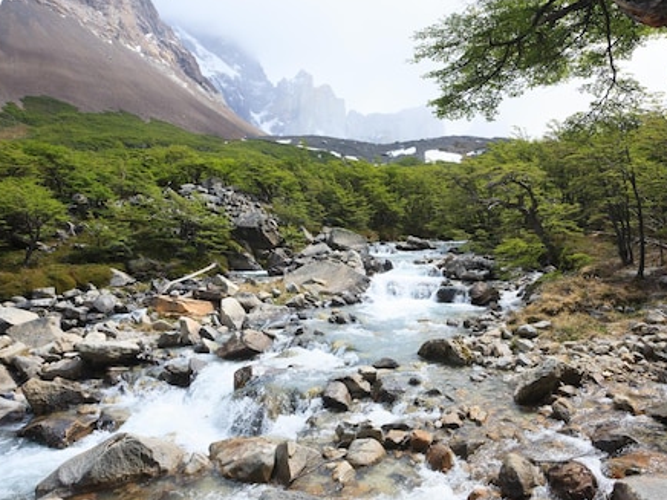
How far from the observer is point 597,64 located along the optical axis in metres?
6.38

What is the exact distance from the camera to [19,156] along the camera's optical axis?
20710mm

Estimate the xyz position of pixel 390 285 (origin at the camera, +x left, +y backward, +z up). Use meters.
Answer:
(-2.54, -17.80, -1.49)

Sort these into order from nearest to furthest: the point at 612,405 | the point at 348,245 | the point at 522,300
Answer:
the point at 612,405 < the point at 522,300 < the point at 348,245

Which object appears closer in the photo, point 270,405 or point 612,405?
point 612,405

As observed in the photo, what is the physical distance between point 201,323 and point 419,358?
21.9 ft

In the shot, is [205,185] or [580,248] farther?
[205,185]

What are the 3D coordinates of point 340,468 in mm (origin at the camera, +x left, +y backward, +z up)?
(-124, -5534, -2823)

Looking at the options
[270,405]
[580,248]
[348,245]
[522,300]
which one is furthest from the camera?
[348,245]

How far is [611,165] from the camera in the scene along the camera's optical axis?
42.5 ft

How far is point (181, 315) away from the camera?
13.9 metres

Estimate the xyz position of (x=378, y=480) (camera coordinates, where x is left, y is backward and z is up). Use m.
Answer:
(-0.60, -5.31, -2.89)

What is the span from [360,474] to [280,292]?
1122 cm

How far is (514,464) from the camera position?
15.3 ft

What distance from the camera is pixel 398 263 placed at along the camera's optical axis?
23909mm

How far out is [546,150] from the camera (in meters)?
24.5

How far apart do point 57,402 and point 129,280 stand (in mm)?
9684

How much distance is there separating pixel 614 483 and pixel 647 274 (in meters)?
12.7

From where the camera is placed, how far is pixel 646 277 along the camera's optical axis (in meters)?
13.3

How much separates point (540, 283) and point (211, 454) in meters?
12.5

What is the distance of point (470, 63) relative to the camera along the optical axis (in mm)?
6176

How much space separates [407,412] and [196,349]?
19.8ft

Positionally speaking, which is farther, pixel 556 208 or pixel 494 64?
pixel 556 208
